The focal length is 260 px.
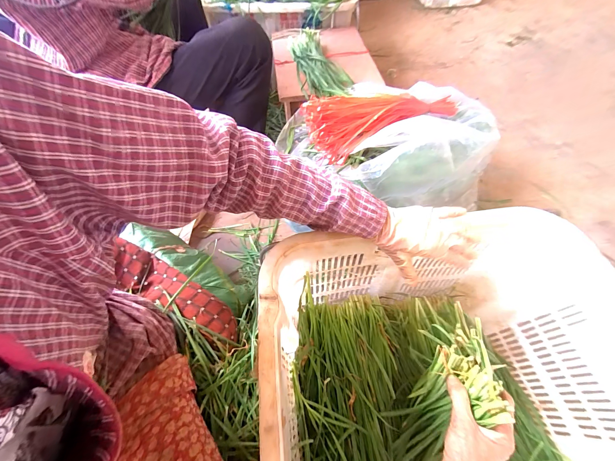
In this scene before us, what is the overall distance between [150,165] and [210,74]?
529 mm

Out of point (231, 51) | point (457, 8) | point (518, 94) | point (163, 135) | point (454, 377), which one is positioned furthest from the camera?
point (457, 8)

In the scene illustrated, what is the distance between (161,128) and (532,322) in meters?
0.629

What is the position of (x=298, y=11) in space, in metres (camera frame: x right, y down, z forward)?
(-0.033, -0.825, 0.982)

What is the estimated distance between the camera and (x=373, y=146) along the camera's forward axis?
567mm

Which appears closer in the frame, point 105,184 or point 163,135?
point 105,184

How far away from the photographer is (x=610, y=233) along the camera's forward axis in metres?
0.793

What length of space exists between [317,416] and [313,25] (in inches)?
48.62

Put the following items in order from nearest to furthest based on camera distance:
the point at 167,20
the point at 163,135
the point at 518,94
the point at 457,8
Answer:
the point at 163,135
the point at 167,20
the point at 518,94
the point at 457,8

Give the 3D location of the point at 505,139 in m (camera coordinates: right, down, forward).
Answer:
(0.800, -0.368, 1.053)

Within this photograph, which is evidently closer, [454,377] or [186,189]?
[186,189]

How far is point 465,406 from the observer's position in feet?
1.028

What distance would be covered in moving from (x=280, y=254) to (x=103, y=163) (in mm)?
226

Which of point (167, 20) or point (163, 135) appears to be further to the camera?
point (167, 20)

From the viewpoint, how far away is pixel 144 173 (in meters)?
0.230

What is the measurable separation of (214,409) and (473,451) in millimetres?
347

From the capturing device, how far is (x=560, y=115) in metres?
1.115

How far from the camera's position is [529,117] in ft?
3.671

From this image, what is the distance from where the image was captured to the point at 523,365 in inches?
19.45

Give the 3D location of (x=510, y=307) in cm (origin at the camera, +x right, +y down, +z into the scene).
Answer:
(39.1, 14.8, 50.2)

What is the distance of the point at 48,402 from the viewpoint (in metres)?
0.196

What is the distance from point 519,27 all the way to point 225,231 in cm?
213.9

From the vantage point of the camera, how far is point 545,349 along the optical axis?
446 millimetres
